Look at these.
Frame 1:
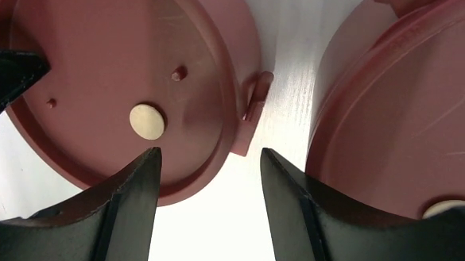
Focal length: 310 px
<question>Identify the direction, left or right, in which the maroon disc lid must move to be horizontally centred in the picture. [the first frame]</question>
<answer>right</answer>
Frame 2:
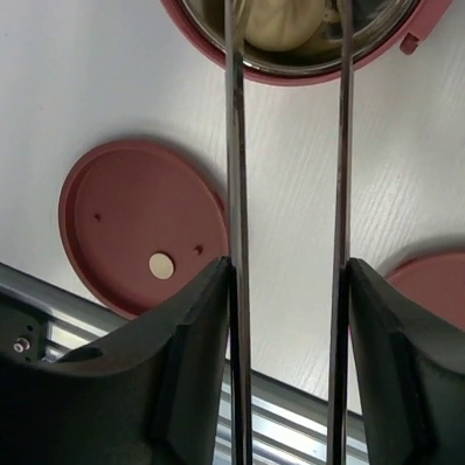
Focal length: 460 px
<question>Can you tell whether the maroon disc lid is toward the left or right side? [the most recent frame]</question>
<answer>left</answer>
